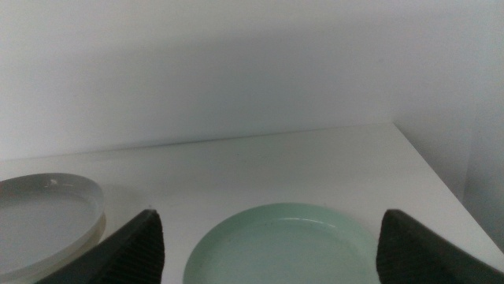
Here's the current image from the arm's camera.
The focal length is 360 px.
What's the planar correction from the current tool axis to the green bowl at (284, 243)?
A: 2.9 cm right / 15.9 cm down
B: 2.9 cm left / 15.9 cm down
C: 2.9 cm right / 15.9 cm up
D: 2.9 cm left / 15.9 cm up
A
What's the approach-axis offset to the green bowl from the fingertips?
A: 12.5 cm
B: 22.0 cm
B
